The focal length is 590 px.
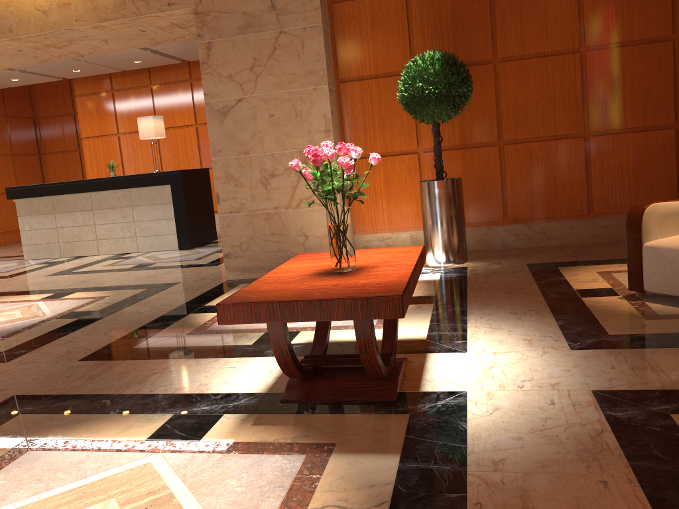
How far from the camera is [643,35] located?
545 cm

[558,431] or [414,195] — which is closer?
[558,431]

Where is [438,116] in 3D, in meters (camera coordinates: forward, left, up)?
(5.30, -0.89, 1.04)

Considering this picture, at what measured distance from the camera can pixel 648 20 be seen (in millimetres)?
5423

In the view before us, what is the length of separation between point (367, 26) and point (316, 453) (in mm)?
4818

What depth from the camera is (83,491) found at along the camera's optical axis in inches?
79.1

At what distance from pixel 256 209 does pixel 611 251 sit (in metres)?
3.45

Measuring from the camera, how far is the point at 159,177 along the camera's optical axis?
836 centimetres

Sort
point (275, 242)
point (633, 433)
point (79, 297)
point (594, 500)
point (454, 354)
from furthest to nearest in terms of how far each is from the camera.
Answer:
point (275, 242) > point (79, 297) > point (454, 354) > point (633, 433) > point (594, 500)

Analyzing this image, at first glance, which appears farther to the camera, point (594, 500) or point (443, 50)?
point (443, 50)

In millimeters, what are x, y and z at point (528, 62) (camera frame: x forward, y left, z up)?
(5687, -1826, 1630)

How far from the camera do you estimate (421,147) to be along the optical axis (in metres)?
6.03

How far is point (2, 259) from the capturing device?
377 inches

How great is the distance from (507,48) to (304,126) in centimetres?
212

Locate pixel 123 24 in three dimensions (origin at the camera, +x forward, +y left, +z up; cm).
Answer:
(635, 233, 224)

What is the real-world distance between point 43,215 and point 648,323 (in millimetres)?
8477

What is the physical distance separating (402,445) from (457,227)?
343 cm

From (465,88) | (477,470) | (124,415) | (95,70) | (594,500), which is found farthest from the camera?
(95,70)

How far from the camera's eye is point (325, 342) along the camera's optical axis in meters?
3.01

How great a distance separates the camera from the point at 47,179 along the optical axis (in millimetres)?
13313

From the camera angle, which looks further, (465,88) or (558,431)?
(465,88)

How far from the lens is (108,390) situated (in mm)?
2971

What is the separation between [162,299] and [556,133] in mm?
4018
